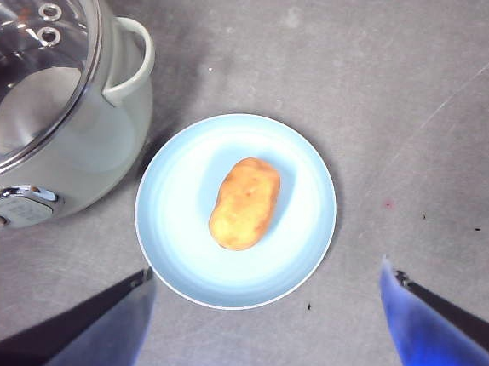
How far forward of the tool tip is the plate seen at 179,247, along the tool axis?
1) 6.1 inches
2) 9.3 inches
2
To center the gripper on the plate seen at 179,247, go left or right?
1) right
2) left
2
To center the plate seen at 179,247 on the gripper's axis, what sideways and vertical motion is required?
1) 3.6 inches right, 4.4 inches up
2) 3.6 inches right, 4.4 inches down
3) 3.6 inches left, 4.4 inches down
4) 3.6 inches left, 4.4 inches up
3
